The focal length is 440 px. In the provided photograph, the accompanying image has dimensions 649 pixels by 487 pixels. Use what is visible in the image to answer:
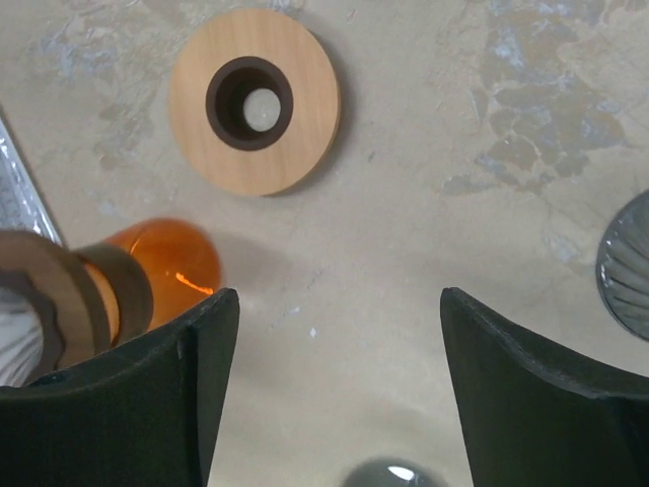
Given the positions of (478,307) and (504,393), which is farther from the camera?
(478,307)

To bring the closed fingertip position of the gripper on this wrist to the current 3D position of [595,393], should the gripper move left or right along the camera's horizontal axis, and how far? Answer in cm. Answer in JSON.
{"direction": "right", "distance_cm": 3.4}

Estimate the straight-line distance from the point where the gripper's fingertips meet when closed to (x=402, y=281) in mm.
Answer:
171

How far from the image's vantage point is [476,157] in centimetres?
29.0

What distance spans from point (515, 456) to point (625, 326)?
255 millimetres

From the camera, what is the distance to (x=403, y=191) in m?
0.304

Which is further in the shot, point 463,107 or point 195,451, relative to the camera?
point 463,107

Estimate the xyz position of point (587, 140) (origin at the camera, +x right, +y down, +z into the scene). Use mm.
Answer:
(168, -66, 273)

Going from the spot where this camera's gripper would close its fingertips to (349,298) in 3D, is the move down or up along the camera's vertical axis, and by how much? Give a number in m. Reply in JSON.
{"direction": "down", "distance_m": 0.023}

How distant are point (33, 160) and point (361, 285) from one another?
28.8 cm

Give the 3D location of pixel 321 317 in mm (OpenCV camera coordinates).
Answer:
(-2, 55, 331)

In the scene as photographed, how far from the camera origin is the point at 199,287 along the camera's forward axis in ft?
1.057

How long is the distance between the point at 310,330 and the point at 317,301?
0.92 inches

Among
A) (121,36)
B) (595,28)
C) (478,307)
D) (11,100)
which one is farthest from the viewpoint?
(11,100)

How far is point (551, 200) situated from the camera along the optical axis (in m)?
0.282

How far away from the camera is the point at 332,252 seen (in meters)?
0.322

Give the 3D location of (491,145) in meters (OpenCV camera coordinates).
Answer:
(0.110, -0.064, 0.286)

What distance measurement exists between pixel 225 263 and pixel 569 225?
246 mm

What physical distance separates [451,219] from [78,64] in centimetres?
30.7

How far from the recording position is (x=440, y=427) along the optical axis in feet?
1.054

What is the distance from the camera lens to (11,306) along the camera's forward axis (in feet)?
0.529

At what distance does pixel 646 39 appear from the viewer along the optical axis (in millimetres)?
258

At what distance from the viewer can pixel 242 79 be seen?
302 mm

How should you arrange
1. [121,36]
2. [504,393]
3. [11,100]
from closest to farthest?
[504,393]
[121,36]
[11,100]

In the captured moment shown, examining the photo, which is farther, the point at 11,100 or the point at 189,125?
the point at 11,100

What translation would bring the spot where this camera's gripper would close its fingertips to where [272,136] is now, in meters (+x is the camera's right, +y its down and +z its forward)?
(-0.039, -0.088, 0.145)

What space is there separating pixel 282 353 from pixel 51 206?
0.748 ft
